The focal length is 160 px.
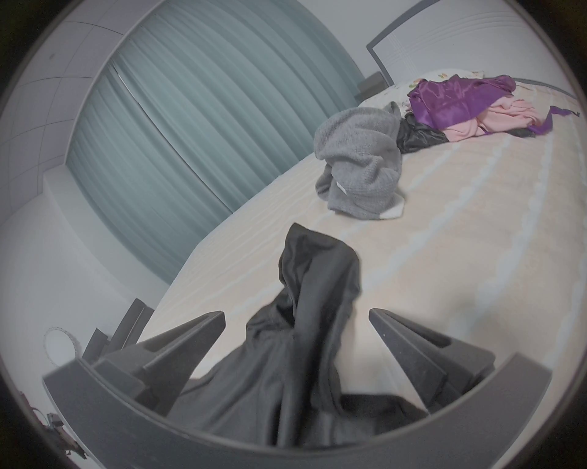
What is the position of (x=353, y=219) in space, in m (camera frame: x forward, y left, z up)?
(0.210, -0.083, 0.021)

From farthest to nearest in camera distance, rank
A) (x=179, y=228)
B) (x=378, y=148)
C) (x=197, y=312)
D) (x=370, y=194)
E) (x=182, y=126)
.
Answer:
(x=179, y=228), (x=182, y=126), (x=197, y=312), (x=378, y=148), (x=370, y=194)

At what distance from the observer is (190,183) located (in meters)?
1.27

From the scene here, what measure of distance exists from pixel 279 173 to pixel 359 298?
133.5 centimetres

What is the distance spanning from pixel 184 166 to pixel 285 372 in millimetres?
1631

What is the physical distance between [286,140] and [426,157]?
47.46 inches

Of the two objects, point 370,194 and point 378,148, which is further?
point 378,148

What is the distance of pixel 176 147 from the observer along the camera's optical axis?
1.09 metres

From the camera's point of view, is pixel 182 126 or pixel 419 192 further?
pixel 182 126

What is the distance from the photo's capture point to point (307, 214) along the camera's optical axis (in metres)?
0.31

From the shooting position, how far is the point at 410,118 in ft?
0.75

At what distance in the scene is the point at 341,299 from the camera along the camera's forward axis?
13.1 cm

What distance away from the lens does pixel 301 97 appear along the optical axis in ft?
3.33

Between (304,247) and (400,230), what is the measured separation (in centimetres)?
10.9

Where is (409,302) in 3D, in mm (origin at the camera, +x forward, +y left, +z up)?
(96, -87, -50)

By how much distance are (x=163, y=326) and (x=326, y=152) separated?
66.4 centimetres

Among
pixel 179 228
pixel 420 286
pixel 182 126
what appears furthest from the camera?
pixel 179 228

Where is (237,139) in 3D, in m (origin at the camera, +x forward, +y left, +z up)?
(1.140, 0.458, 0.784)

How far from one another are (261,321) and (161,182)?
175.2cm

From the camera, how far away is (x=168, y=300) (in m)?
0.56

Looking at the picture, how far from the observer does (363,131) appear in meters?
0.20

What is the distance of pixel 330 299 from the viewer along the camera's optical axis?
13.2cm

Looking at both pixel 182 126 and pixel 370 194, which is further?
pixel 182 126
